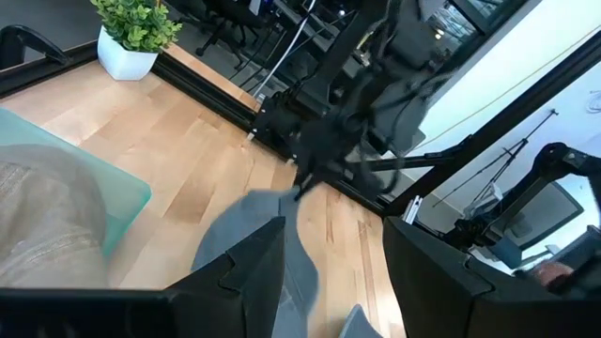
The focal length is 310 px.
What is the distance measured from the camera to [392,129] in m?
0.344

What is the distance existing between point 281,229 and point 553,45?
12.129 feet

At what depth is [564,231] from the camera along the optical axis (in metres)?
2.177

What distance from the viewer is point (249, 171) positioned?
0.611m

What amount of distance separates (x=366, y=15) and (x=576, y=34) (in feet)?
10.567

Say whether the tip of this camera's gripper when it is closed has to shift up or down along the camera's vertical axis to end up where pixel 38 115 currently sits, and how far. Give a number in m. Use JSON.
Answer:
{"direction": "up", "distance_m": 0.094}

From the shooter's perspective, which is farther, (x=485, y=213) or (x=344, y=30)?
(x=485, y=213)

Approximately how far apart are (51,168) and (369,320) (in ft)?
1.650

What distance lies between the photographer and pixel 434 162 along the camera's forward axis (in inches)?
28.35

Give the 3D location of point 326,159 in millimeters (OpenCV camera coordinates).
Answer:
(28, -16, 377)

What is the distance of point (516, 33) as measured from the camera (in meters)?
2.894

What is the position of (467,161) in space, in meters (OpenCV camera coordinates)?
(0.378, -0.025, 0.698)

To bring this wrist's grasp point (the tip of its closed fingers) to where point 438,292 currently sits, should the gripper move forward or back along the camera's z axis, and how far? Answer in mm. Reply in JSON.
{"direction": "back", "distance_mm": 42}

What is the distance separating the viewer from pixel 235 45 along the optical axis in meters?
3.203

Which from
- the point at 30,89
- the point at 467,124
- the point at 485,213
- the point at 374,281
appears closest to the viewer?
the point at 30,89

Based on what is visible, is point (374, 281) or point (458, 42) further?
point (458, 42)

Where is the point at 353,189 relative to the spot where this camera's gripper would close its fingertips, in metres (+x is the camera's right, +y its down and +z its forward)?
(0.121, 0.026, 0.688)

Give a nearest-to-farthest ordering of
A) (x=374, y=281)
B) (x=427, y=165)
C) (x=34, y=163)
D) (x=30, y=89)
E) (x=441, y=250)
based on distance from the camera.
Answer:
(x=441, y=250) → (x=34, y=163) → (x=30, y=89) → (x=374, y=281) → (x=427, y=165)

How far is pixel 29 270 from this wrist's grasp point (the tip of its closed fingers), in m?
0.192

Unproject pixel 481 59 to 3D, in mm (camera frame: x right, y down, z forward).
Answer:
(1820, -1149, 3086)

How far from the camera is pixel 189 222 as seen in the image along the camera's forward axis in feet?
1.443

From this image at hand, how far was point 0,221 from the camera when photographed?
20.0 centimetres

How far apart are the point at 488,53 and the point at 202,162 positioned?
3.441 m

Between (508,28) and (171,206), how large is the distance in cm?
365.4

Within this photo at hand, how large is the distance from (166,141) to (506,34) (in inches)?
139.26

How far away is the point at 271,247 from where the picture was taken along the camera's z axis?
0.256 ft
